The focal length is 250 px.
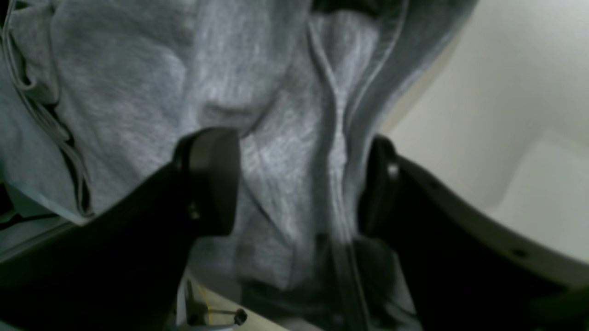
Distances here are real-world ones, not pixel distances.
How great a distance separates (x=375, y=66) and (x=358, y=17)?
0.056 feet

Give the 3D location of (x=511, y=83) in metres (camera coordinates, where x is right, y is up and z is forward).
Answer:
(0.069, 0.026, 0.080)

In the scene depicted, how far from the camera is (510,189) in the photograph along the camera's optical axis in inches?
3.46

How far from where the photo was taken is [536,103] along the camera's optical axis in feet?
0.258

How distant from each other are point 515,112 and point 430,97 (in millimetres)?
26

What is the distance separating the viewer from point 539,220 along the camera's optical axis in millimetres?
88

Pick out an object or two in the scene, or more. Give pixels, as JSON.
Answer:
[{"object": "T-shirt", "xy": [285, 151]}]

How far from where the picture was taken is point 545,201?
8.5cm

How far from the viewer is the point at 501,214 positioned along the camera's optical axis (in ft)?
0.303

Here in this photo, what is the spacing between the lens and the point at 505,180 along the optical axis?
8.8 cm

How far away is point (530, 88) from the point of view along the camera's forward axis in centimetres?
7.8

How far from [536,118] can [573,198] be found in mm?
30

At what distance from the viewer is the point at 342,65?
89 millimetres

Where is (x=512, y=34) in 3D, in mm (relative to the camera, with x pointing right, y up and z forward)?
(66, 40, 76)

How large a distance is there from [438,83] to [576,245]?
0.245 ft
